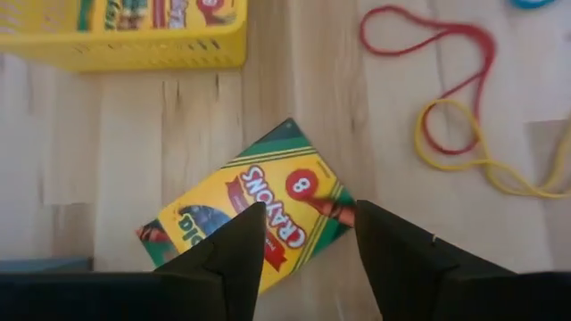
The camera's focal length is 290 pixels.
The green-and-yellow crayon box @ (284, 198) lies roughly 52 millimetres from the fingertips.
